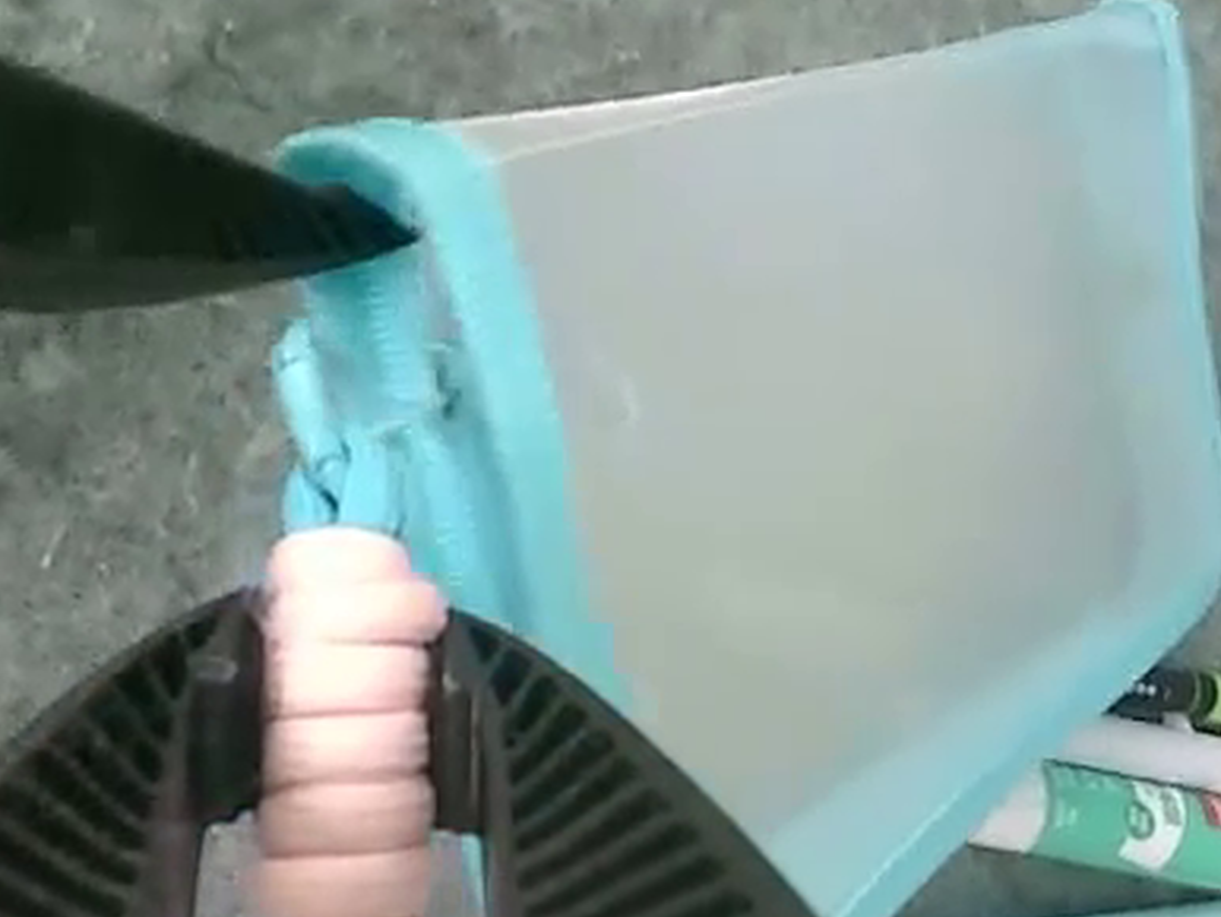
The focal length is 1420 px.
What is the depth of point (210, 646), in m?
0.126
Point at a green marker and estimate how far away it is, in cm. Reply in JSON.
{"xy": [1089, 817], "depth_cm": 30.0}
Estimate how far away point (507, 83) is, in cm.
29.9
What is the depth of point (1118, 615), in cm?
30.6
